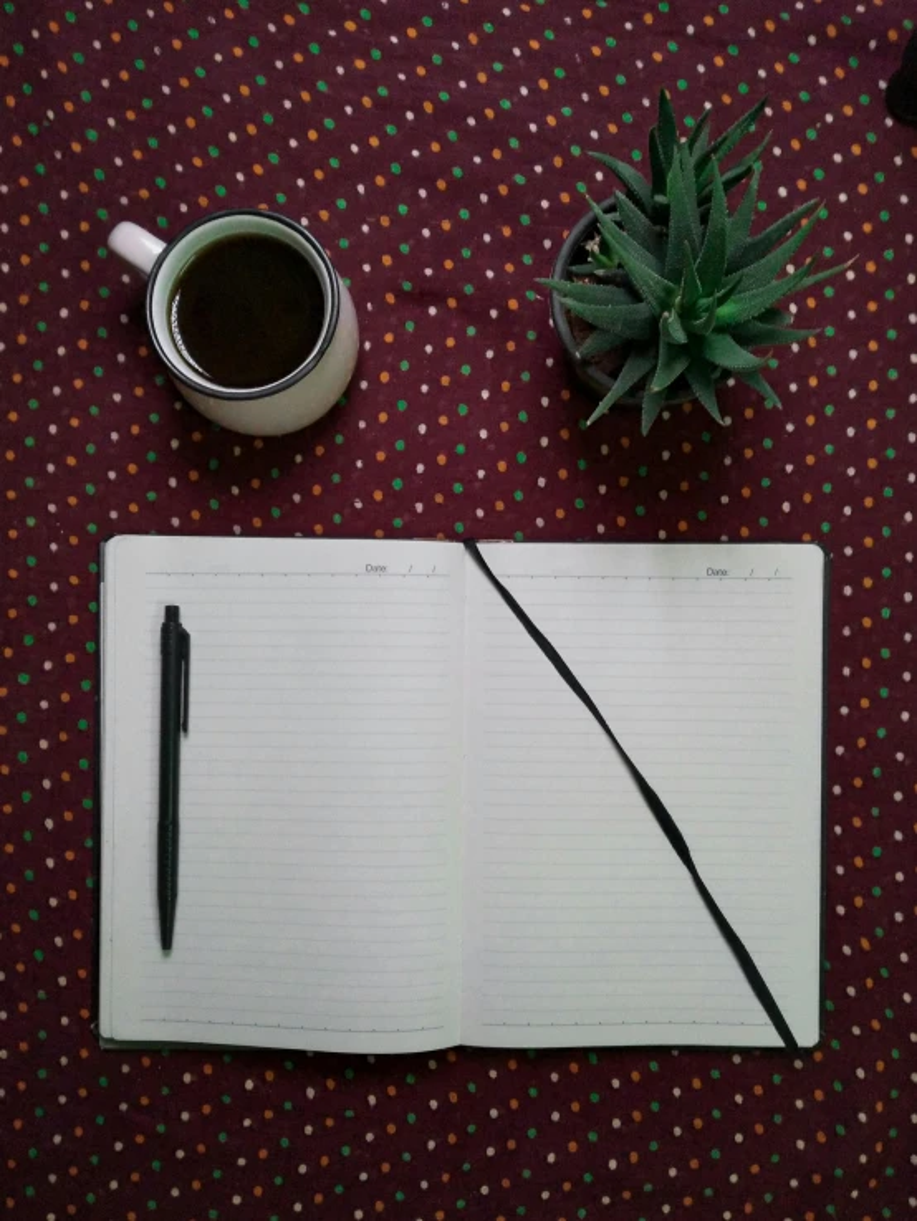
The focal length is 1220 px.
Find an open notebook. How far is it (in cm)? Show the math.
Pixel: (462, 794)
Edges: (105, 804), (820, 785)
Span in the image = sqrt((820 - 105)^2 + (804 - 785)^2) = 715 px
Actual span: about 29.7 cm
Depth = focal length * actual span / span in the image = 1220 * 29.7 / 715 = 50.7 cm
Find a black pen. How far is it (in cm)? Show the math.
Pixel: (171, 765)
Edges: (164, 947), (174, 606)
Span in the image = sqrt((174 - 164)^2 + (947 - 606)^2) = 341 px
Actual span: about 14.0 cm
Depth = focal length * actual span / span in the image = 1220 * 14.0 / 341 = 50.1 cm
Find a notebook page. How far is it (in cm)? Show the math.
Pixel: (290, 796)
Edges: (285, 1044), (290, 543)
Span in the image = sqrt((290 - 285)^2 + (1044 - 543)^2) = 501 px
Actual span: about 20.7 cm
Depth = focal length * actual span / span in the image = 1220 * 20.7 / 501 = 50.4 cm
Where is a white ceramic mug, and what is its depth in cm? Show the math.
Pixel: (270, 397)
Edges: (128, 222), (330, 407)
Span in the image = sqrt((330 - 128)^2 + (407 - 222)^2) = 274 px
Actual span: about 10.4 cm
Depth = focal length * actual span / span in the image = 1220 * 10.4 / 274 = 46.3 cm
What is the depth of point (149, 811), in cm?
50.9
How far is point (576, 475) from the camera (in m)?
0.51
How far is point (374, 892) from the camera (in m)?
0.50
